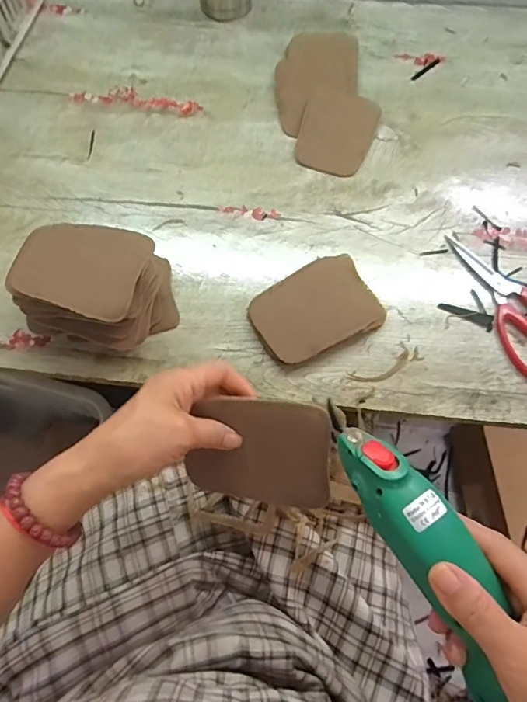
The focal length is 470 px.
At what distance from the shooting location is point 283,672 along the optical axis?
0.335 metres

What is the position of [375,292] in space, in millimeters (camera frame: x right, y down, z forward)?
(121, -63, 501)

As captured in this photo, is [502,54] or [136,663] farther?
[502,54]

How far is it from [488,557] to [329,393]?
0.208 meters

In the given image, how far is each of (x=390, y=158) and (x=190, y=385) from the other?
16.20 inches

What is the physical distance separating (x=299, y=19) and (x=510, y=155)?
0.358 meters

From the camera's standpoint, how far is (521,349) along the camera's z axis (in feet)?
1.567

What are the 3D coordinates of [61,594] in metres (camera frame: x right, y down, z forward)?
(-0.185, 0.223, 0.427)

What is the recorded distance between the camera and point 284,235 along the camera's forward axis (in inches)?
20.70

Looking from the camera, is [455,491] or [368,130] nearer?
[368,130]

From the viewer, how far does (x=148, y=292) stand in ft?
1.457

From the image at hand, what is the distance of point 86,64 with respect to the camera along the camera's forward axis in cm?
63.1

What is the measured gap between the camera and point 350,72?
60.5cm

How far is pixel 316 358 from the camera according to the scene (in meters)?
0.469

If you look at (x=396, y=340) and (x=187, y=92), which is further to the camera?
(x=187, y=92)

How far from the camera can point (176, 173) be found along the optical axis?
1.851ft

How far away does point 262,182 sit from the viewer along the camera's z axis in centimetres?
55.7

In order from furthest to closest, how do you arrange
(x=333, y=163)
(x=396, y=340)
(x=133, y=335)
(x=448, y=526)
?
(x=333, y=163)
(x=396, y=340)
(x=133, y=335)
(x=448, y=526)

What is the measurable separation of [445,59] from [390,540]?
644mm

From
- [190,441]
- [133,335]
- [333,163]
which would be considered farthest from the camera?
[333,163]

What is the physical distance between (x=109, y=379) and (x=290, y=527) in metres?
0.225

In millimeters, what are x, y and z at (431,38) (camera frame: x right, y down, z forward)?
(235, -436, 651)

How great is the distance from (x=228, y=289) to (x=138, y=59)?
381mm
